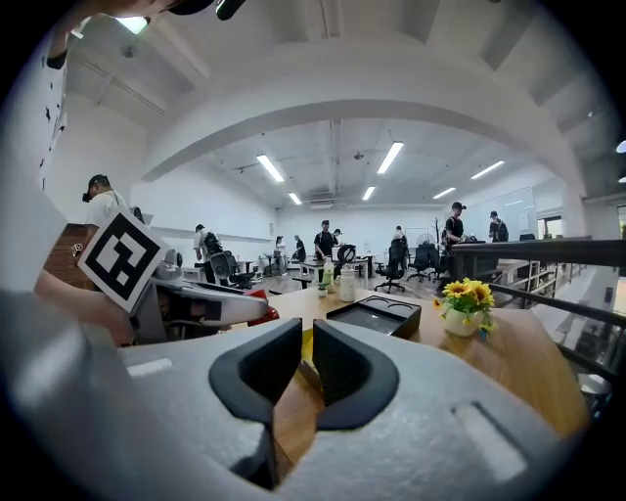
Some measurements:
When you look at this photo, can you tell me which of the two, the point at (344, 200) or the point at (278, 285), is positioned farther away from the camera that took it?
The point at (344, 200).

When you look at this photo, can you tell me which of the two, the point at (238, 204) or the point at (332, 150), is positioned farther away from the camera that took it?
The point at (238, 204).

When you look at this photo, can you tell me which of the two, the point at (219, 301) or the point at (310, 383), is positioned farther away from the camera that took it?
The point at (310, 383).

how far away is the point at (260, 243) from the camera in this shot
Around 5.22 m.

